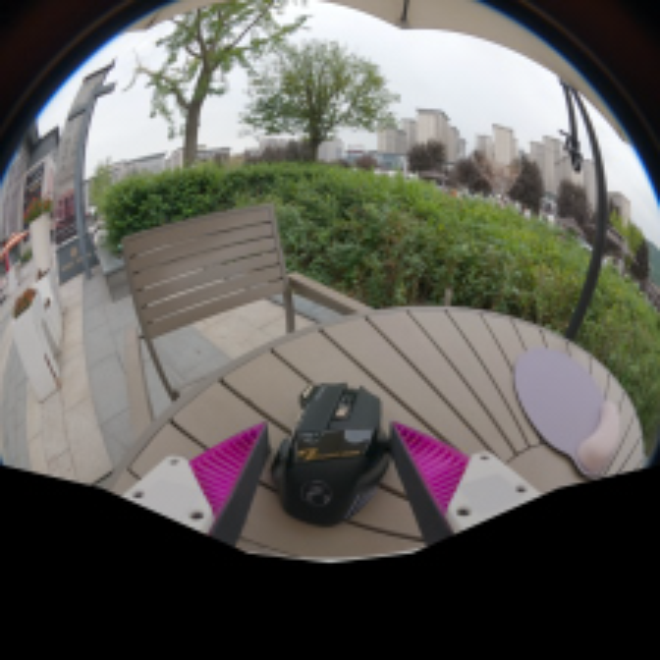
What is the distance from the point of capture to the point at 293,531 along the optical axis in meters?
0.14

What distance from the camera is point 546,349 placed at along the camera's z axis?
0.32 m

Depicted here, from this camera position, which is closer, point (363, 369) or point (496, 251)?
point (363, 369)

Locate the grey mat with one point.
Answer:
(564, 393)

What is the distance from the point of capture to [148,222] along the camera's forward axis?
6.931 feet

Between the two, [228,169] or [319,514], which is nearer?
[319,514]

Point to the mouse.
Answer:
[334, 449]

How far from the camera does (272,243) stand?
29.75 inches

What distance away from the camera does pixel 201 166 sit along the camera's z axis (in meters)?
2.35

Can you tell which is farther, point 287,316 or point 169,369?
point 169,369

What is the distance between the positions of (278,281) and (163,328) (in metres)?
0.38

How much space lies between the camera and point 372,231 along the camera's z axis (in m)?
1.82

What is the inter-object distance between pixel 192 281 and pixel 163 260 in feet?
0.35

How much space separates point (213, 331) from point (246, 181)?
7.814 feet

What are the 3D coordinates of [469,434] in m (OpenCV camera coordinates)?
(0.134, 0.102, 0.207)

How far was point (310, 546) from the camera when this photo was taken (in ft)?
0.41

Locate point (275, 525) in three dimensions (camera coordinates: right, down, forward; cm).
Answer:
(-3.9, 13.9, 13.8)

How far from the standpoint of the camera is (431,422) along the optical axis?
22.2 cm

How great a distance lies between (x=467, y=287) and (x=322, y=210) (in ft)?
4.96

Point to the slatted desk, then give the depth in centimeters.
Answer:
(443, 360), 29.8 centimeters
